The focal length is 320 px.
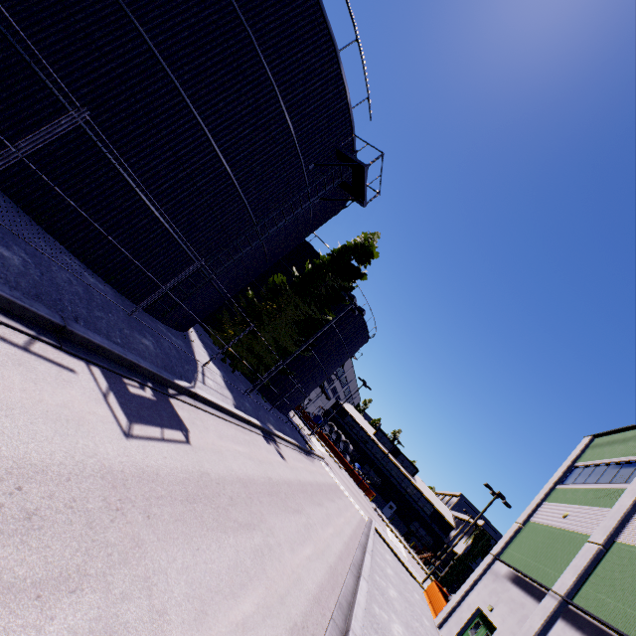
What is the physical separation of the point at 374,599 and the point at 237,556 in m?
10.1

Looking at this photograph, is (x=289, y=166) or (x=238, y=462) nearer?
(x=238, y=462)

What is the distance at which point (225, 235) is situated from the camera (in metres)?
13.6

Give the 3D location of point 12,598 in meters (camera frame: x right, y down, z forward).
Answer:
(-2.48, 2.28, 2.58)

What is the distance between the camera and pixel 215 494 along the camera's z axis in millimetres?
6980

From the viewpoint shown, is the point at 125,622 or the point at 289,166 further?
the point at 289,166

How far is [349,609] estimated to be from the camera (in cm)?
858

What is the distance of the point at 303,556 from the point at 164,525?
5.64 metres

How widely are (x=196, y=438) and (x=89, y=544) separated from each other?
16.2 ft

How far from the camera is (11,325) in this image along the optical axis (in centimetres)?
509

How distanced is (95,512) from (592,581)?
16350 millimetres

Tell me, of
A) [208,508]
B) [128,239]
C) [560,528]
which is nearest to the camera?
[208,508]

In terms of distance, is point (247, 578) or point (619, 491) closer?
point (247, 578)

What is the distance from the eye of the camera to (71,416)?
4801 mm

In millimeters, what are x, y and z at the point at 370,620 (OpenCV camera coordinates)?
(1692, 9813, 10312)

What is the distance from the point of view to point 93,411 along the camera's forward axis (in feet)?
17.7

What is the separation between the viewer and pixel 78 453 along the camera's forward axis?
4371mm

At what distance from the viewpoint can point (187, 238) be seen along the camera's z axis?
12.5m

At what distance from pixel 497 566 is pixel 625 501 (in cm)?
852

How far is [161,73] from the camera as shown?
32.7 ft

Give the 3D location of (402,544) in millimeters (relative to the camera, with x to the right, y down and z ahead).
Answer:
(11648, 30992, 43594)

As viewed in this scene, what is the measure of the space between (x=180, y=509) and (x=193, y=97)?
11877mm

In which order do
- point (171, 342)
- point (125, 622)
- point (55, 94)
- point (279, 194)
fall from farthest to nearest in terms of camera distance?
1. point (279, 194)
2. point (171, 342)
3. point (55, 94)
4. point (125, 622)
